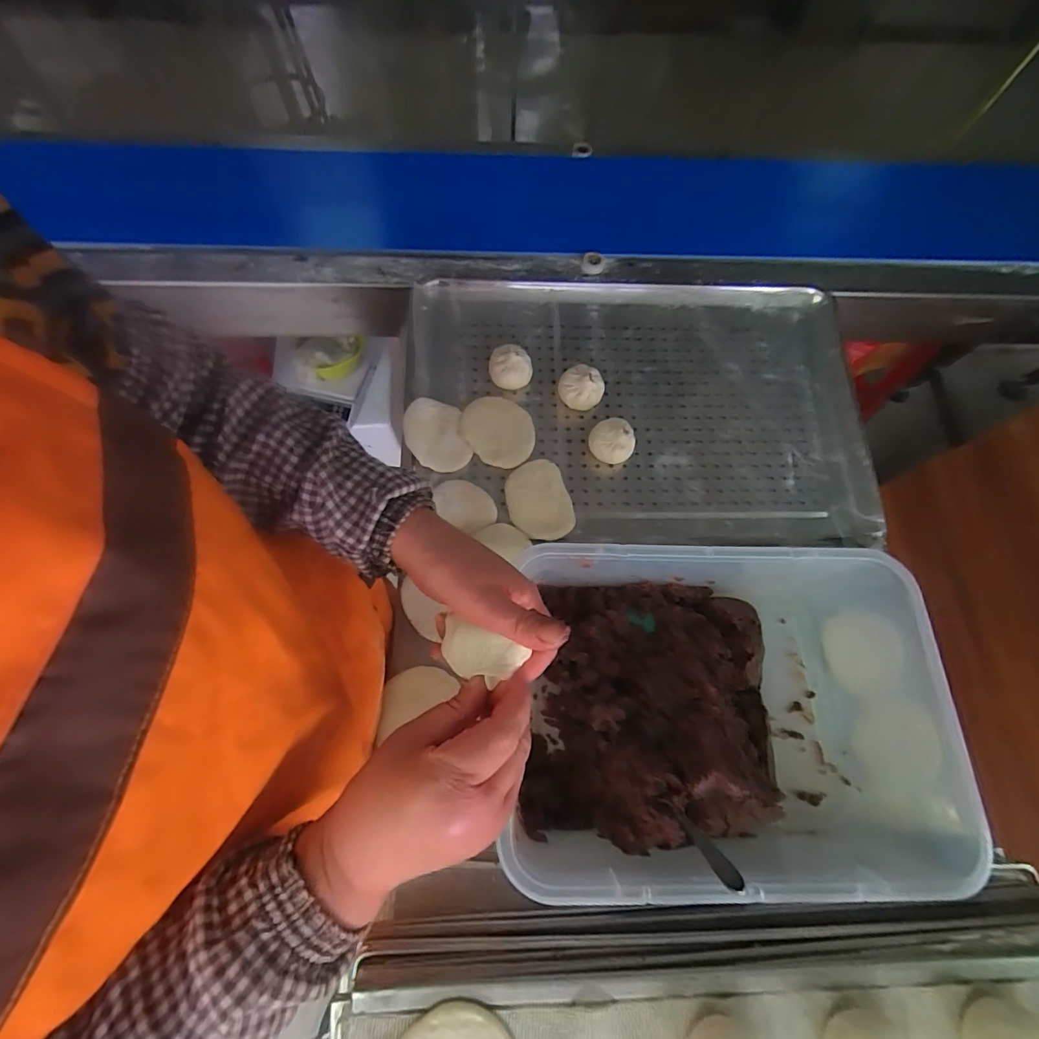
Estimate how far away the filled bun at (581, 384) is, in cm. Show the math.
Edges: (581, 363), (581, 412)
Real span: about 6.3 cm
Span in the image = 412 - 363 = 49 px
Focal length: about 460 px
Distance = focal length * real span / span in the image = 460 * 6.3 / 49 = 59.1 cm
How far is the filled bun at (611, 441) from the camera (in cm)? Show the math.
Edges: (611, 417), (611, 466)
Real span: about 6.1 cm
Span in the image = 466 - 417 = 49 px
Distance = focal length * real span / span in the image = 460 * 6.1 / 49 = 57.3 cm
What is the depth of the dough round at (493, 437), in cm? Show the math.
Edges: (461, 431), (535, 431)
Real span: about 9.4 cm
Span in the image = 535 - 461 = 74 px
Distance = focal length * real span / span in the image = 460 * 9.4 / 74 = 58.4 cm
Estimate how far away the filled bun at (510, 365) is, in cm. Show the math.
Edges: (510, 344), (510, 391)
Real span: about 6.2 cm
Span in the image = 391 - 344 = 47 px
Distance = focal length * real span / span in the image = 460 * 6.2 / 47 = 60.7 cm
